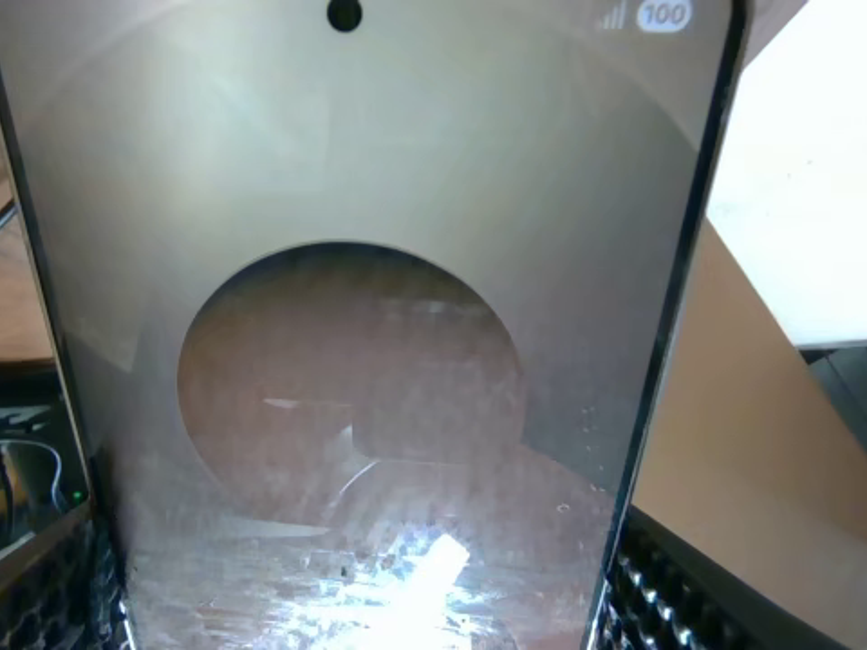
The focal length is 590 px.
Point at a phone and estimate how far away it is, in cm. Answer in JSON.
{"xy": [362, 192], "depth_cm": 6.7}
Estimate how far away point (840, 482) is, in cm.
83.7
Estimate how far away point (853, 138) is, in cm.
60.4
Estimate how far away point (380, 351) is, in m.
0.075
